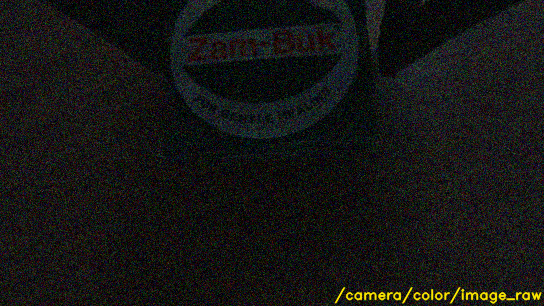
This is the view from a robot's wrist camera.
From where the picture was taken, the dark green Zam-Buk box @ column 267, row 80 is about 77 millimetres away.
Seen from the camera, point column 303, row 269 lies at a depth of 96 millimetres.
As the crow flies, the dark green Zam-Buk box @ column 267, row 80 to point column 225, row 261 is 64 millimetres.
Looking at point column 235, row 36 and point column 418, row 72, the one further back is point column 418, row 72.
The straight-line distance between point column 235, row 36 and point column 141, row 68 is 52 millimetres.
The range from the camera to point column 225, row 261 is 98 millimetres.
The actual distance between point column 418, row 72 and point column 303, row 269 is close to 84 millimetres.
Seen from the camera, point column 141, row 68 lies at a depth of 109 millimetres.
